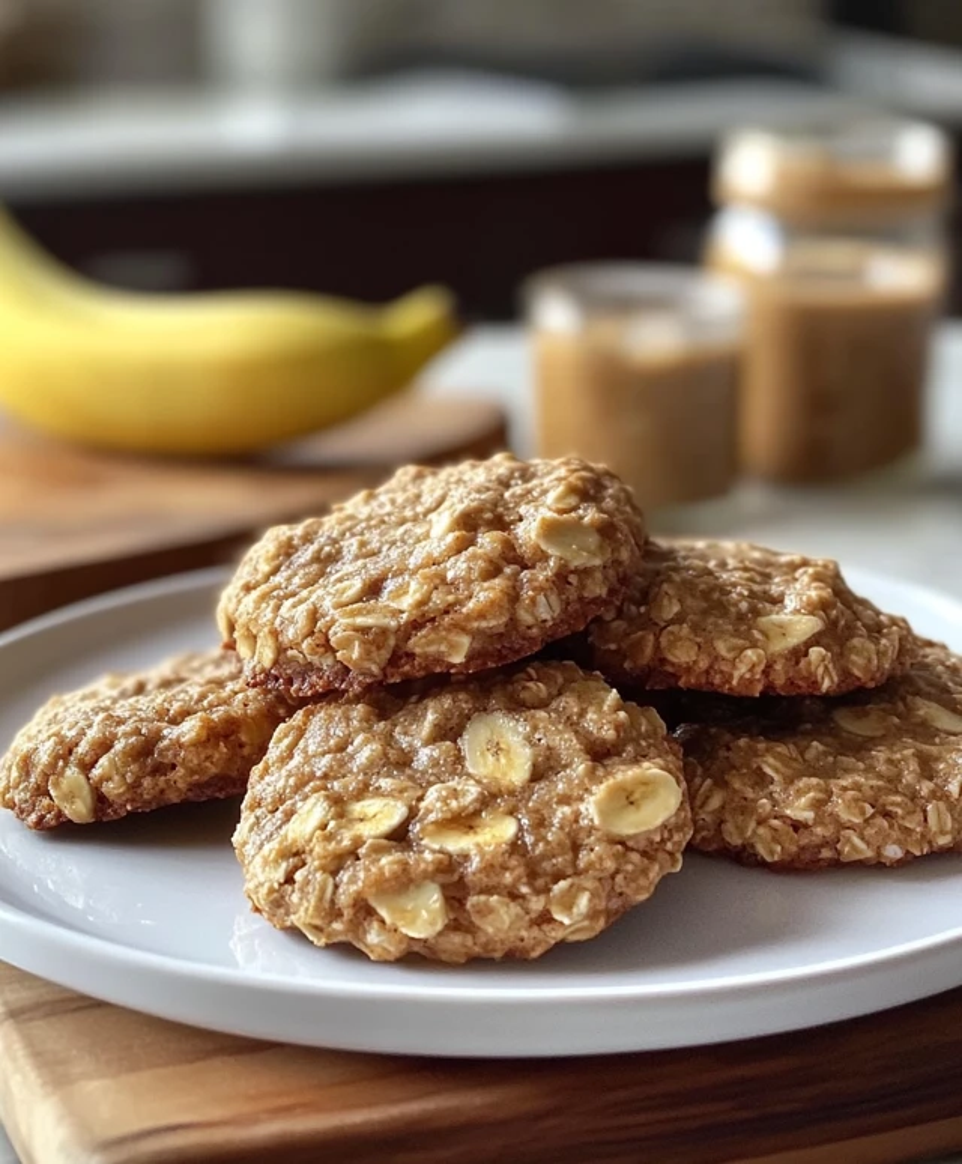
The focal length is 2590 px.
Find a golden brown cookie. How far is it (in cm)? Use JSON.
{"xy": [465, 817], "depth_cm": 42.9}
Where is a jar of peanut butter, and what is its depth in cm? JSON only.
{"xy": [831, 289], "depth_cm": 78.9}
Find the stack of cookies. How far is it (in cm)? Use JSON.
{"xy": [453, 718], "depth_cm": 44.5}
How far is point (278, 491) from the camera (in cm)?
72.7
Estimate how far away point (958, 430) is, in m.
0.851
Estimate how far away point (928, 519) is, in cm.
74.5
